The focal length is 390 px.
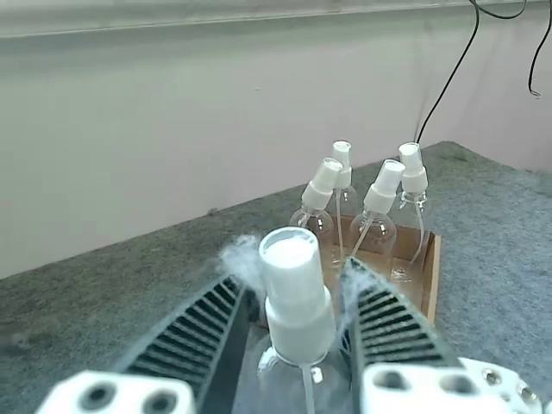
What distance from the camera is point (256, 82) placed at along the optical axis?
19.42 inches

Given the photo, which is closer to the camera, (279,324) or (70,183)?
(279,324)

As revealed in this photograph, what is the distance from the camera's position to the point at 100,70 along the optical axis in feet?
1.310

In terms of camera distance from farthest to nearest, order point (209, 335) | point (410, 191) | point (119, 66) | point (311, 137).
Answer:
point (311, 137), point (119, 66), point (410, 191), point (209, 335)

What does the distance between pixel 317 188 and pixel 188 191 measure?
0.236 m

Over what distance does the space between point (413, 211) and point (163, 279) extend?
11.01 inches

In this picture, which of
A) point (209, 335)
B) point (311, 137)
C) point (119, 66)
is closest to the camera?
point (209, 335)

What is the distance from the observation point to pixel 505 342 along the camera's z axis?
0.346 meters

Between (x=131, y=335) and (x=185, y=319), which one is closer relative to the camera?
(x=185, y=319)

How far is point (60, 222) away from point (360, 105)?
440 millimetres

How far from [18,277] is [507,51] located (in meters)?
0.816

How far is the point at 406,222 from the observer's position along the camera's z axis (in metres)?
0.395

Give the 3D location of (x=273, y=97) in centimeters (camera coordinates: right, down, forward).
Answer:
(-0.3, -14.3, 51.6)

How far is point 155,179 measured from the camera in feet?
1.570

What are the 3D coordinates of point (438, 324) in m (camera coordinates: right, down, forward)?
(0.152, 0.111, 0.367)

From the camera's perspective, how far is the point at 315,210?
1.096ft

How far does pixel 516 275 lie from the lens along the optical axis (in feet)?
1.379

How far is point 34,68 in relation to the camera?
0.370 m

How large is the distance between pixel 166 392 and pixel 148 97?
16.09 inches

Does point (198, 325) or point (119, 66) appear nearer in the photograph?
point (198, 325)

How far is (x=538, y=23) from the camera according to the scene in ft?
2.215

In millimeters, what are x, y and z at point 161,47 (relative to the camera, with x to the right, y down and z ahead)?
(-122, -169, 418)

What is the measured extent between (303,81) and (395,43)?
0.540ft
